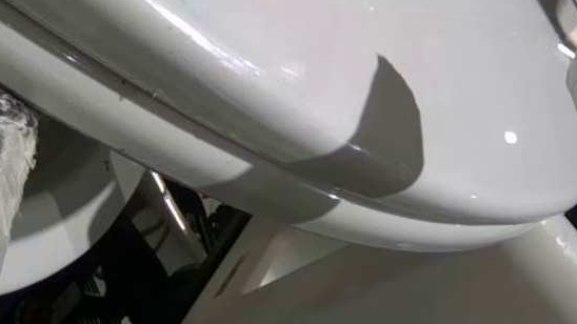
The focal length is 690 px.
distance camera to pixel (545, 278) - 0.279 metres.
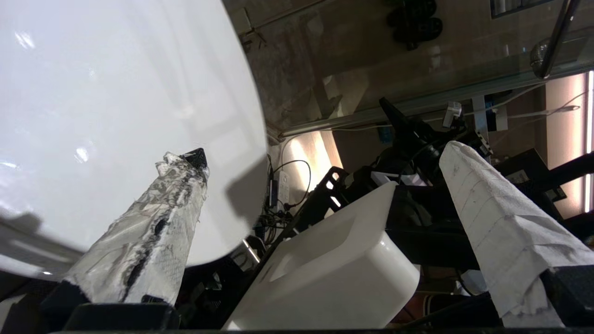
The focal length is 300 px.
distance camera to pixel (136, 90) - 0.327 metres.
